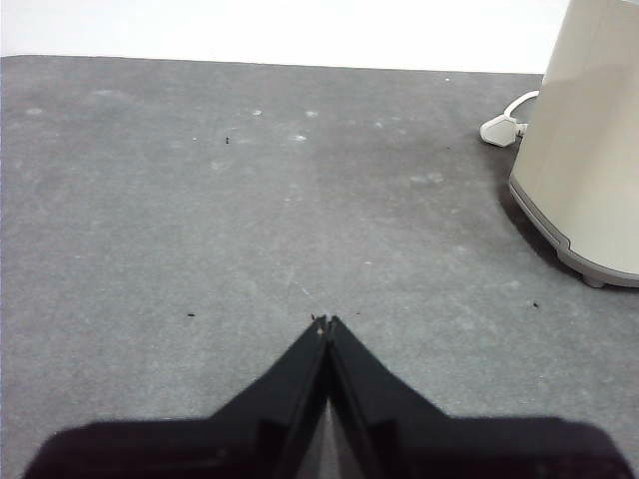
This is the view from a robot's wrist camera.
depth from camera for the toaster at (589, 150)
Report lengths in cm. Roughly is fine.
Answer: 28 centimetres.
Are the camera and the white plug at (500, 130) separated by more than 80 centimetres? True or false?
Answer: False.
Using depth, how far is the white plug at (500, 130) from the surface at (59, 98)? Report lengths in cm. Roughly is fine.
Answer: 50 centimetres.
